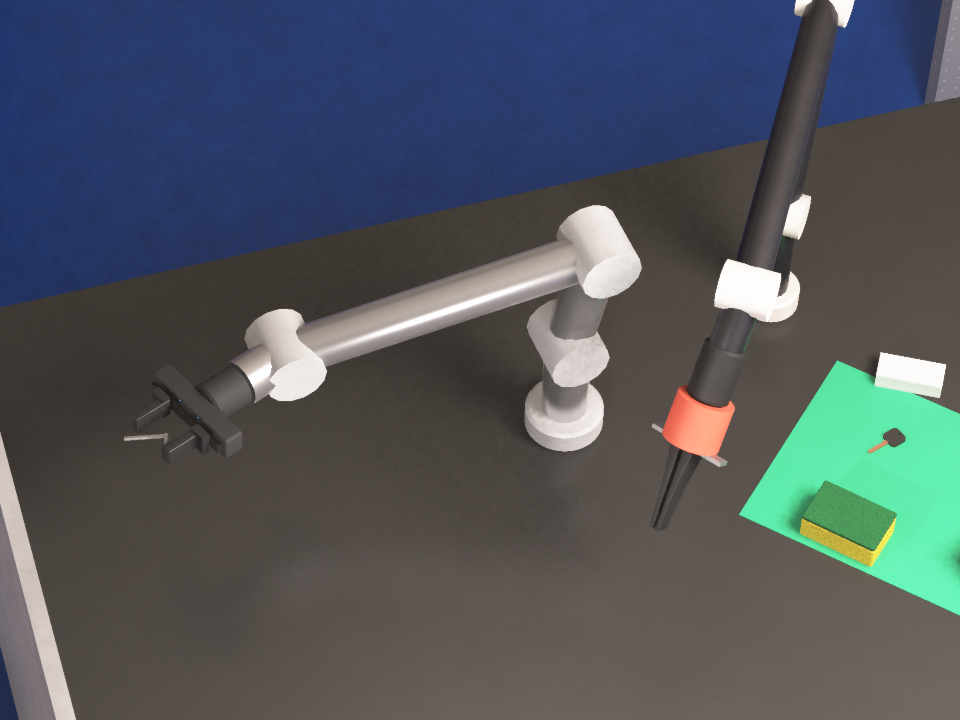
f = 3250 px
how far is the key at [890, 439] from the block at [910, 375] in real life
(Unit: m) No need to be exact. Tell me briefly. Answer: Approximately 0.1 metres.
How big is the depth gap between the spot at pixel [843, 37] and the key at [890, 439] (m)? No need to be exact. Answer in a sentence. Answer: That's about 1.5 metres.
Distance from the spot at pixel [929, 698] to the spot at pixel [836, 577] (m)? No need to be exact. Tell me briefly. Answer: Roughly 0.2 metres in a straight line.
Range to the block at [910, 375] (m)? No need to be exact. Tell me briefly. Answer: Close to 4.1 metres.
